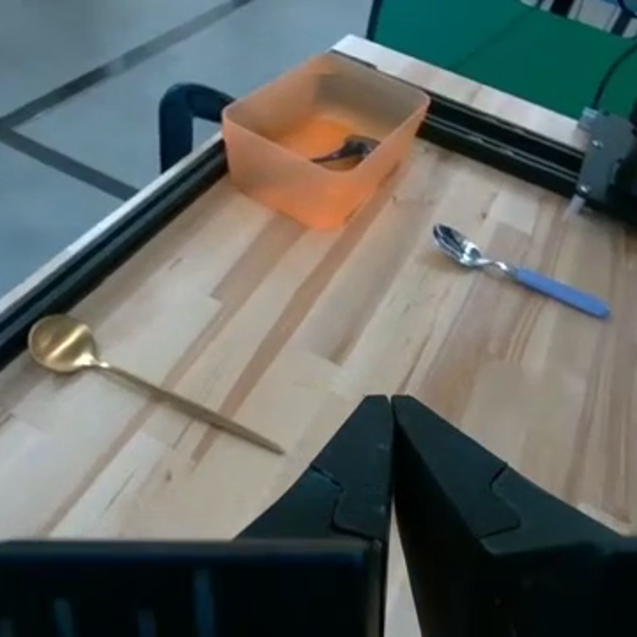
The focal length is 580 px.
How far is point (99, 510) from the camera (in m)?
0.314
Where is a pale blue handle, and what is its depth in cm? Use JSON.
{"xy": [590, 303], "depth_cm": 49.3}
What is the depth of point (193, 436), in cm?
35.4
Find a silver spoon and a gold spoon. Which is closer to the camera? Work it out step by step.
Silver spoon: at (460, 248), depth ≈ 50.6 cm
Gold spoon: at (62, 344), depth ≈ 36.4 cm
Comparison: 36.4 < 50.6
Closer: gold spoon
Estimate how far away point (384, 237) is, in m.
0.511
